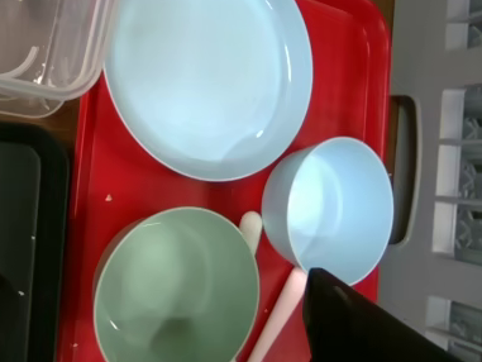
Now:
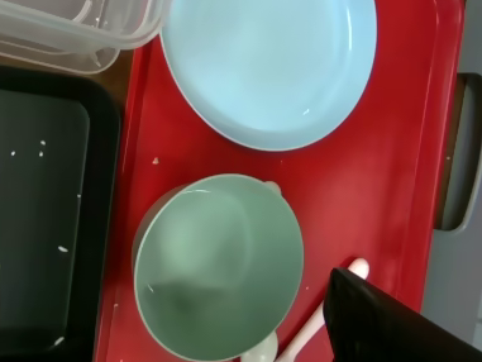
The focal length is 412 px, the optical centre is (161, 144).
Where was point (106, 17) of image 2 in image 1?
[53, 61]
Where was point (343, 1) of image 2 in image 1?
[279, 36]
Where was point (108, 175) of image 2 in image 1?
[59, 216]
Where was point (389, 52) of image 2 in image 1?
[326, 80]
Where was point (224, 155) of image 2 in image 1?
[176, 188]
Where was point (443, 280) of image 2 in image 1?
[394, 292]
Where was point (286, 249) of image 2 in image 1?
[240, 276]
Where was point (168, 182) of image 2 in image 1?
[123, 219]
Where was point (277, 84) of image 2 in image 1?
[223, 116]
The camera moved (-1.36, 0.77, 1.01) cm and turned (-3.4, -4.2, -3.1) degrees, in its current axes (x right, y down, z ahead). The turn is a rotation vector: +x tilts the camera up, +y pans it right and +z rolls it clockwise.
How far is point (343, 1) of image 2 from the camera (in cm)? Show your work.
Same point in image 1: (279, 36)
Lens distortion: small
Corrected for the turn = (279, 36) rotated by (3.4, 4.2, 3.1) degrees = (321, 14)
Shift in x = 321 - 343 = -22 px
Pixels from centre = 321 - 161 = 160 px
Depth = (focal length * move right - pixels from centre * move ahead) / shift = (412 * (-1.36) - 160 * 1.01) / (-22) = (-560.32 - 161.6) / (-22) = -721.92 / (-22) = 32.8 cm
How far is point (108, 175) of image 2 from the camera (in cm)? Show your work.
Same point in image 1: (59, 216)
Lens distortion: small
Corrected for the turn = (59, 216) rotated by (3.4, 4.2, 3.1) degrees = (88, 185)
Shift in x = 88 - 108 = -20 px
Pixels from centre = 88 - 161 = -73 px
Depth = (focal length * move right - pixels from centre * move ahead) / shift = (412 * (-1.36) - (-73) * 1.01) / (-20) = (-560.32 - (-73.73)) / (-20) = -486.59 / (-20) = 24.3 cm
